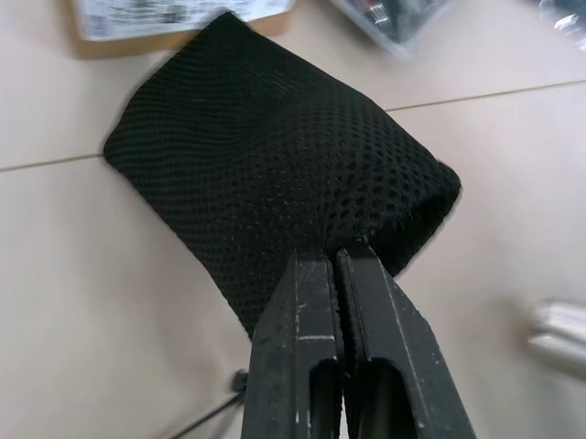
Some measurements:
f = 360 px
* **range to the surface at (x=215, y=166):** 134 mm.
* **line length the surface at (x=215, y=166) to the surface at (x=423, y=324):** 95 mm.
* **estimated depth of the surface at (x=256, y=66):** 161 mm.
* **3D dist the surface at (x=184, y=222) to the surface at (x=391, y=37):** 225 mm.
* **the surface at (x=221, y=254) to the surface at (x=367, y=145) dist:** 60 mm.
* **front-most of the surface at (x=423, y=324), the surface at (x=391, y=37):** The surface at (x=423, y=324).
